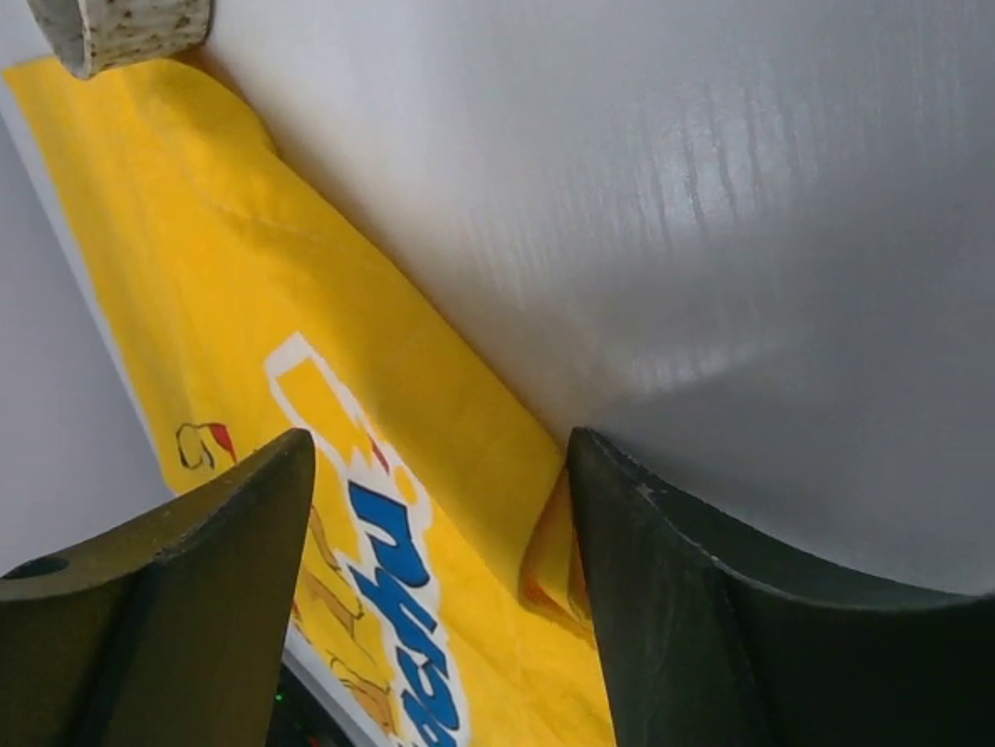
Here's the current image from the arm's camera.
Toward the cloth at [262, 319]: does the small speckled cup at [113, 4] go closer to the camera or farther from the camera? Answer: farther
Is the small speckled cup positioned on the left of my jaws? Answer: yes
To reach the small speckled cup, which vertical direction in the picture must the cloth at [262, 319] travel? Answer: up
